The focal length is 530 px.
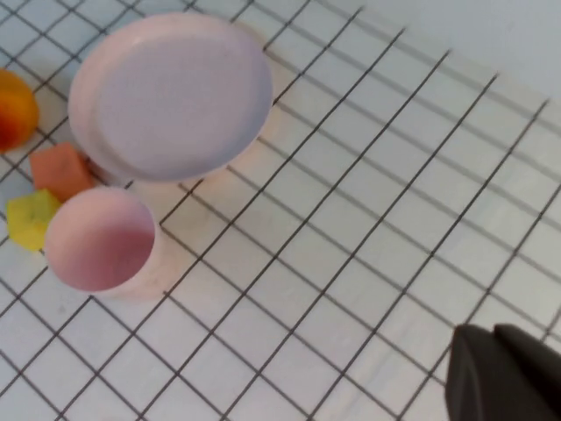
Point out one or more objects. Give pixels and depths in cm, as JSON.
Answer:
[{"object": "cup", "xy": [99, 239], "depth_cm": 42.7}]

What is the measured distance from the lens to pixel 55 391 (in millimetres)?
442

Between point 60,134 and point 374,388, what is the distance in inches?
14.82

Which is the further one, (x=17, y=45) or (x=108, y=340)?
(x=17, y=45)

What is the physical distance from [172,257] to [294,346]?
134 millimetres

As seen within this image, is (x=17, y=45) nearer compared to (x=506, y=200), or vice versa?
(x=506, y=200)

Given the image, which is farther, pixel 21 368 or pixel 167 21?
pixel 167 21

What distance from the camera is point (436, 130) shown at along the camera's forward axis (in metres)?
0.49

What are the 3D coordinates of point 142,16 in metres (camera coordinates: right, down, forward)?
(-0.140, -0.214, 0.569)

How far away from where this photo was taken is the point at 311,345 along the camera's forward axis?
1.415ft

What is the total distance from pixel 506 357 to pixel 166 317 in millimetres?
386

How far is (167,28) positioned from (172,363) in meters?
0.33

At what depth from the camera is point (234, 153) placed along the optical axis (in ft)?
1.62

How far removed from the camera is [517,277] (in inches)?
17.10

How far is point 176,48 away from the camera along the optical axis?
544mm

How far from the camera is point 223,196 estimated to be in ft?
1.60

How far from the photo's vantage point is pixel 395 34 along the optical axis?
531 mm

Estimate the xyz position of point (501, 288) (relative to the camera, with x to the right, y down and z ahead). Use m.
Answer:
(0.185, 0.058, 0.432)
